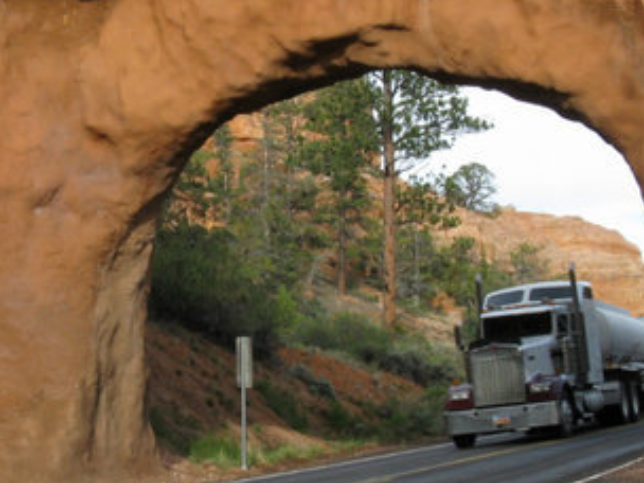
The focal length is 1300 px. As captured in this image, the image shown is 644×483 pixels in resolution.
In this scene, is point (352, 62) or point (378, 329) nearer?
point (352, 62)

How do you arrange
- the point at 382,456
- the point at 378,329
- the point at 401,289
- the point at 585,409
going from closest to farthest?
the point at 382,456
the point at 585,409
the point at 378,329
the point at 401,289

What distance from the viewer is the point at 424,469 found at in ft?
68.8

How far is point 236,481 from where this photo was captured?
831 inches

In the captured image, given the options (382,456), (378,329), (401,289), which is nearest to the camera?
(382,456)

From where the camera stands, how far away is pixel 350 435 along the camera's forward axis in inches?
1263

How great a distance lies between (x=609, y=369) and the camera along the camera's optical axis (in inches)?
1301

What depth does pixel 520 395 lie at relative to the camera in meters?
28.6

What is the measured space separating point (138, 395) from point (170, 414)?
419cm

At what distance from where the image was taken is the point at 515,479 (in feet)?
58.9

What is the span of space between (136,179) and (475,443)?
11375mm

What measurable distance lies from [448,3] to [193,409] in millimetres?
11088

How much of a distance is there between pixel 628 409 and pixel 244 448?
14.4 meters

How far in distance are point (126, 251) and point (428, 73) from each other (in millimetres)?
5824

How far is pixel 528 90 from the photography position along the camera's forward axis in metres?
20.5

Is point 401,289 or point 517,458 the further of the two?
point 401,289

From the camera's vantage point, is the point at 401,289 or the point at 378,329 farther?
the point at 401,289

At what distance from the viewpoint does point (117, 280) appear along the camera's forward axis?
858 inches

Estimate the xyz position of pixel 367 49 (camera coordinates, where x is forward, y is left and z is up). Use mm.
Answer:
(20650, -717, 3041)

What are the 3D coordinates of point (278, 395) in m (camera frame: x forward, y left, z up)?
(31.62, 1.07, -3.68)

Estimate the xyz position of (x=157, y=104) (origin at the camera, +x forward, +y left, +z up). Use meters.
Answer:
(20.82, 2.65, 2.21)

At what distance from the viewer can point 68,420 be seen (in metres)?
20.5

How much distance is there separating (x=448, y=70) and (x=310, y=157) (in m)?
28.0
